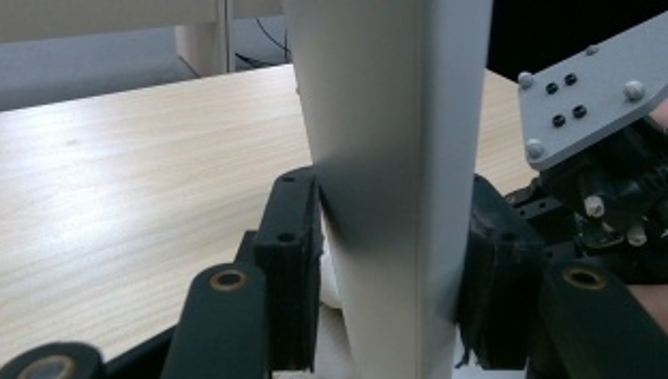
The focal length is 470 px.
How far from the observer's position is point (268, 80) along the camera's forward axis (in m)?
0.542

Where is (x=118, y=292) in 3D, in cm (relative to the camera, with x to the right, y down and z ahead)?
(-12.9, 6.1, 28.2)

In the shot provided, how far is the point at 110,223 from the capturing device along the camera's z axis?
328mm

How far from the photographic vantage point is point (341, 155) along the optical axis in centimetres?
8.4

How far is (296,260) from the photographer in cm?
7.5

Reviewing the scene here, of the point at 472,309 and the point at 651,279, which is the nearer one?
the point at 472,309

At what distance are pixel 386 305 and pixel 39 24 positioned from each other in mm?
1670

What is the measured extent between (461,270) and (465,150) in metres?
0.025

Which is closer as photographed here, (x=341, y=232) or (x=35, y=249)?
(x=341, y=232)

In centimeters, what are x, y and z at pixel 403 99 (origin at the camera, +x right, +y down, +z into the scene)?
(0.9, -1.1, 5.8)

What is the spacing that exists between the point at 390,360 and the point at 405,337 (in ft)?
0.047

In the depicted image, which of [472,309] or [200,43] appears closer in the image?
[472,309]

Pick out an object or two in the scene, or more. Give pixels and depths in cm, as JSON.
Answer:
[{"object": "stem", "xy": [390, 129], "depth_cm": 6.4}]

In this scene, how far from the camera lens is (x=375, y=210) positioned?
0.079 meters

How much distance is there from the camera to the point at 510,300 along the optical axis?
0.250 feet

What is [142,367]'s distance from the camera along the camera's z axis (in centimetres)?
6.6

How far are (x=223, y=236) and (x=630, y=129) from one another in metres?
0.253

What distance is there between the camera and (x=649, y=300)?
0.166m
